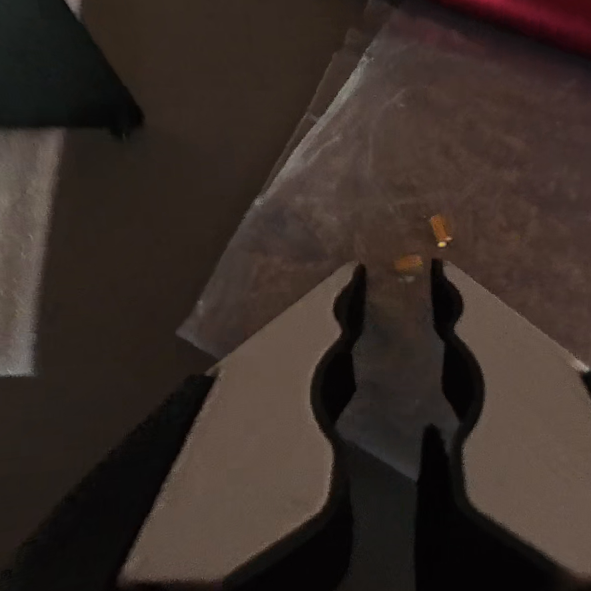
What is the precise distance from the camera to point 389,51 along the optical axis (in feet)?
0.574

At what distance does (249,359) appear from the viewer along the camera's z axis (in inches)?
3.98

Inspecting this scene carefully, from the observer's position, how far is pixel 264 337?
0.350 feet

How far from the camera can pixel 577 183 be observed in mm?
144

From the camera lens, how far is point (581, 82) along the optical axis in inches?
5.92

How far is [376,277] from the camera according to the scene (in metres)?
0.159

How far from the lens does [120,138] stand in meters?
0.204

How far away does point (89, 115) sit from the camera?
20.4cm

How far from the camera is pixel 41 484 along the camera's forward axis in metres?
0.185
